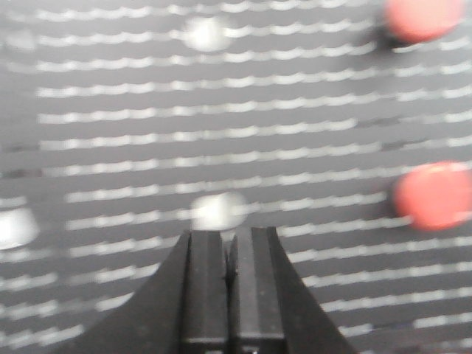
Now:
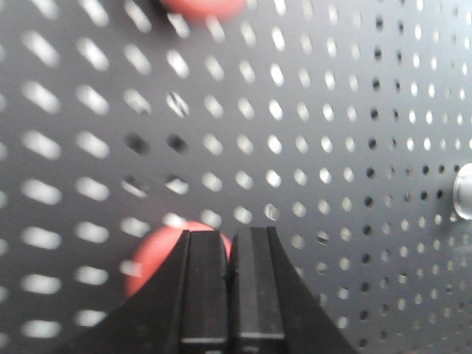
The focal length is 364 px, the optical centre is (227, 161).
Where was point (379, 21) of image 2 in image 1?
out of view
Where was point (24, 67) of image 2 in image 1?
[318, 90]
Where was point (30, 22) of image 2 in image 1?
[320, 67]
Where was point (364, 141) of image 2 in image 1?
out of view
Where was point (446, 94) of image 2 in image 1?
out of view
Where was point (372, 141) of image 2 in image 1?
out of view
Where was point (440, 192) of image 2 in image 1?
out of view
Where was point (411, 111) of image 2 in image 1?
out of view
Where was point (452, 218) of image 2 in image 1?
out of view
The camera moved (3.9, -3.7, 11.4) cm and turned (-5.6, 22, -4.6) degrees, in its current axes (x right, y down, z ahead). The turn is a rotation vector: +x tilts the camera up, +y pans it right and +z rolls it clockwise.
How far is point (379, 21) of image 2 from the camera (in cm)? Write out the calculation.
Same point in image 1: out of view, so can't triangulate
Estimated depth: about 19.3 cm
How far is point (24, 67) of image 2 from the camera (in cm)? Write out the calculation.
Same point in image 1: (318, 90)
Lens distortion: small
With the camera's turn undone = (318, 90) rotated by (5.6, -22, 4.6) degrees = (183, 56)
Parallax in x = 183 - 24 = 159 px
Pixels from centre = 183 - 227 = -44 px
Depth = (focal length * move right - pixels from centre * move ahead) / parallax = (364 * 3.9 - (-44) * 11.4) / 159 = (1419.6 - (-501.6)) / 159 = 1921.2 / 159 = 12.1 cm
